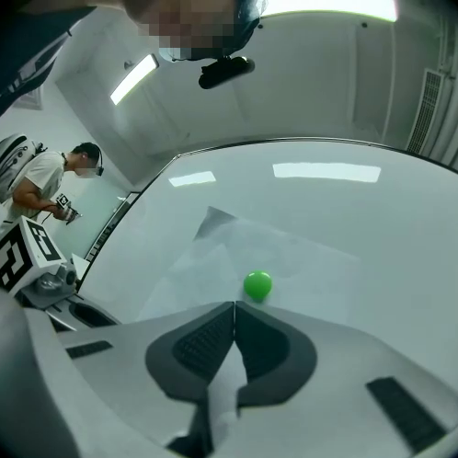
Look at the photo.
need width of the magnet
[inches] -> 1.2 in
